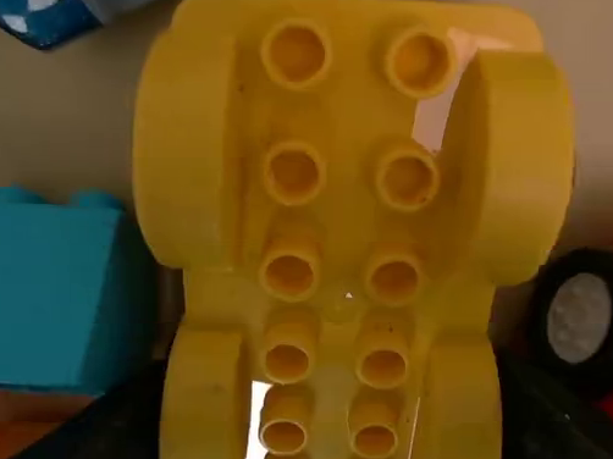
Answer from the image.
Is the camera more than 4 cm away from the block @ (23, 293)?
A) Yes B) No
A
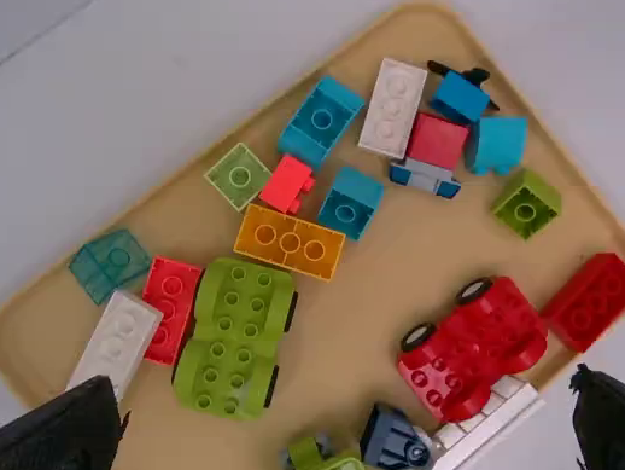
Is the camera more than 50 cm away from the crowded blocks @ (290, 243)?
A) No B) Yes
A
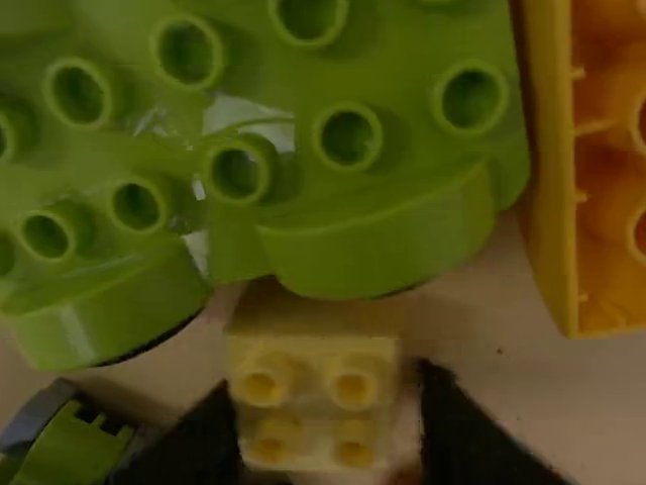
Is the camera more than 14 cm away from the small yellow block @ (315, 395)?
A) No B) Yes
A
